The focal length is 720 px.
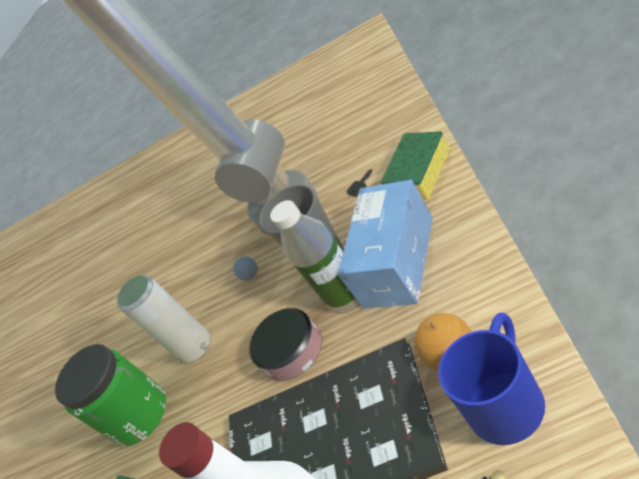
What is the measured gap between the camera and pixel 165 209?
47.50 inches

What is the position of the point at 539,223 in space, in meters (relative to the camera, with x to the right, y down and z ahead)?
(0.530, -0.040, 1.727)

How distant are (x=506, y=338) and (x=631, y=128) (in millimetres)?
1335

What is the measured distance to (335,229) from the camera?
973mm

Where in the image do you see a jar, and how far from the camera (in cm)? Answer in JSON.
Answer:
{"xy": [110, 395], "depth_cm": 83.3}

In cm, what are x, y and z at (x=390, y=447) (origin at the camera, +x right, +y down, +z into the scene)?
(7.1, 20.6, 71.0)

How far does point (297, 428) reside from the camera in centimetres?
77.8

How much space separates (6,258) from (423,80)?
56.64 inches

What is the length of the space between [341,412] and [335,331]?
119 millimetres

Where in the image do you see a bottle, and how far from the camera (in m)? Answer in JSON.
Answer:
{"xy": [314, 255], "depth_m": 0.795}

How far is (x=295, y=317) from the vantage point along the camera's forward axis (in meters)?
0.85

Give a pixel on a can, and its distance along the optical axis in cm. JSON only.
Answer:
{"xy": [286, 344], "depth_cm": 83.3}

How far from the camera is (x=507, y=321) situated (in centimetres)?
69.2

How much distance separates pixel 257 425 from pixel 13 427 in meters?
0.44

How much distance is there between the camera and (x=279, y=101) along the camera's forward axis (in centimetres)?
125.3

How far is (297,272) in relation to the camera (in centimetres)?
95.4

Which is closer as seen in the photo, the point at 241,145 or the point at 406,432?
the point at 406,432

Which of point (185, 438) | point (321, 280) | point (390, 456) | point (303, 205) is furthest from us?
point (303, 205)

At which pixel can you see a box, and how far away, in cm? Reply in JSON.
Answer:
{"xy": [386, 245], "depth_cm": 80.3}

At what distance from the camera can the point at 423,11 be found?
8.438 feet
